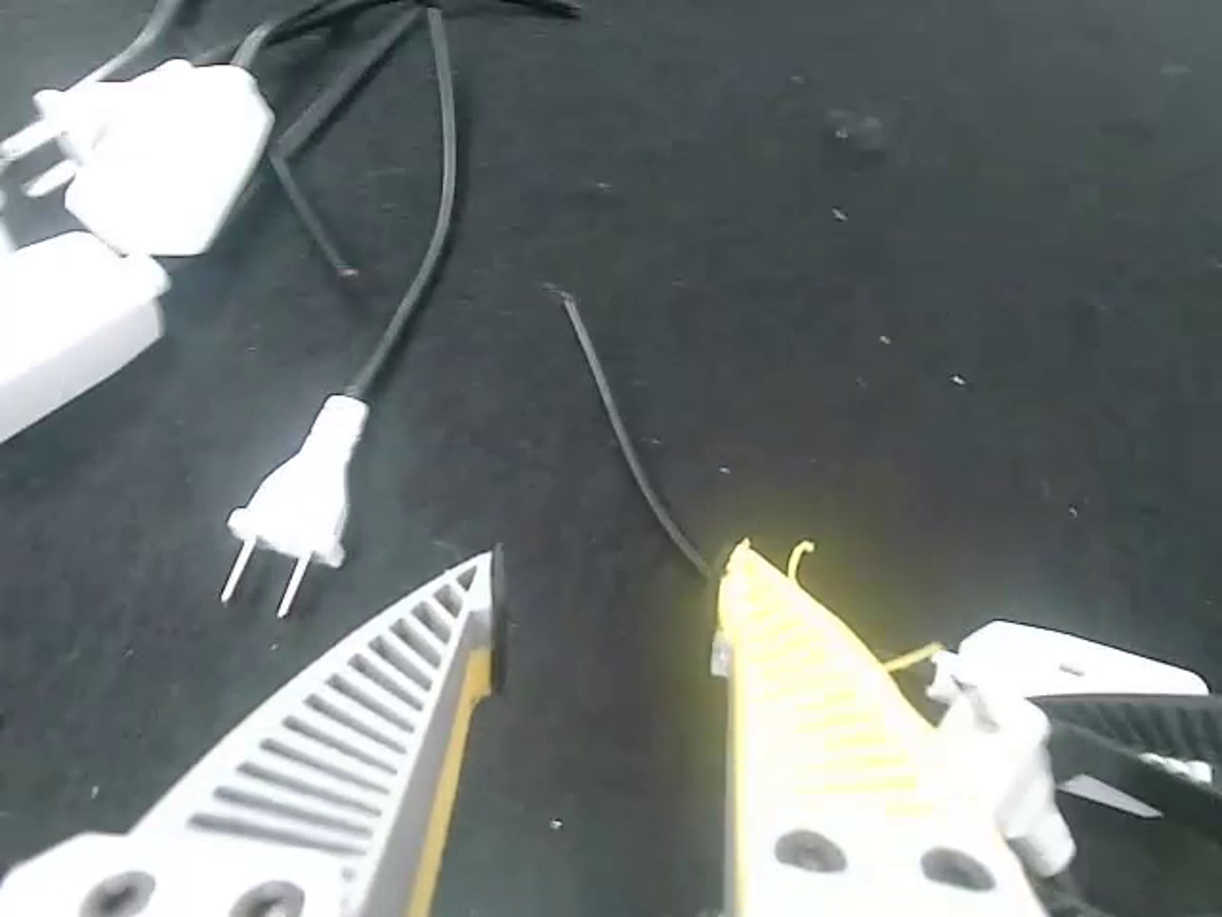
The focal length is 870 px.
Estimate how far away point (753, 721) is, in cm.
9.0
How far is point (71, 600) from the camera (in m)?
0.19
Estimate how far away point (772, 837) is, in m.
0.07
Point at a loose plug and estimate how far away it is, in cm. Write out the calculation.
Position in the image: (289, 516)
Edge pixels: (253, 495), (349, 512)
Span in the image = √((349 - 253)² + (512 - 495)²) = 97 px
Physical span ≈ 2.1 cm
Depth = focal length · physical span / span in the image = 870 · 2.1 / 97 = 18.8 cm
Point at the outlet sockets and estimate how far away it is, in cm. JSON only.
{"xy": [165, 127], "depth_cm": 21.7}
